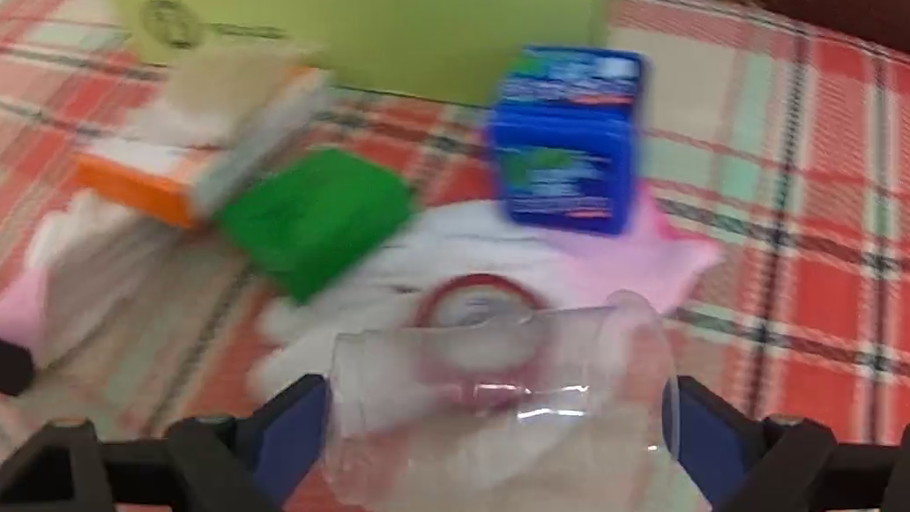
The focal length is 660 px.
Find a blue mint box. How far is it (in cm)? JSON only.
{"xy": [563, 130], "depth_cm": 22.7}
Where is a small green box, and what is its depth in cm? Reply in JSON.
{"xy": [397, 15], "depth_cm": 28.3}
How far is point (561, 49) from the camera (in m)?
0.26
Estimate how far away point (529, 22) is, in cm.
26.7
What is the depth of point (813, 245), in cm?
26.1
